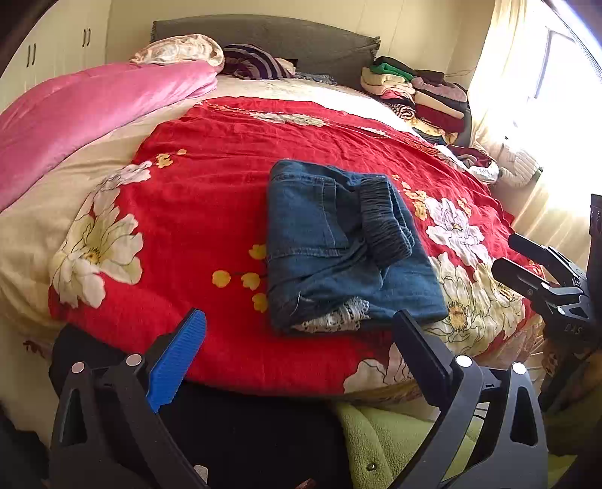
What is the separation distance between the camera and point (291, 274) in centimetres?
18.1

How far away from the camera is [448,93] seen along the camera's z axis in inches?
52.35

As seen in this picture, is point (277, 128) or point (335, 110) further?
point (335, 110)

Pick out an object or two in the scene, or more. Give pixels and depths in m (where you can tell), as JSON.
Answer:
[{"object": "pink quilt", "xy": [75, 120]}, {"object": "red flowered bedspread", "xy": [211, 196], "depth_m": 0.260}, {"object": "blue denim pants", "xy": [339, 245], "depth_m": 0.203}]

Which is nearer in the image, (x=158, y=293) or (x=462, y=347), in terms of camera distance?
(x=158, y=293)

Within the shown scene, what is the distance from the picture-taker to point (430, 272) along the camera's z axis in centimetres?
24.1

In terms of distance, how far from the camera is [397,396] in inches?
8.03

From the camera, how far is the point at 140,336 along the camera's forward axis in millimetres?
138

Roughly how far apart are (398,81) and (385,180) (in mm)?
1847

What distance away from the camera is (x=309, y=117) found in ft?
1.915

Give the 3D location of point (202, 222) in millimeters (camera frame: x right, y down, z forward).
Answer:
(-104, -27, 233)

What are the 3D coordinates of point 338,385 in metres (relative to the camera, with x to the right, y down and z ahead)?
(0.035, 0.123, 0.178)

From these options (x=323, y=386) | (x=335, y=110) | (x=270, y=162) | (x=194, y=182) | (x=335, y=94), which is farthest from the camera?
(x=335, y=94)

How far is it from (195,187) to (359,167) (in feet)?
0.935

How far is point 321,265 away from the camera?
0.187 m

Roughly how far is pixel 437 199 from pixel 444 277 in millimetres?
193

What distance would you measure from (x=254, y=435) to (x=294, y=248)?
160 millimetres

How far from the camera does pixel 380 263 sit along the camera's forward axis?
19.4cm
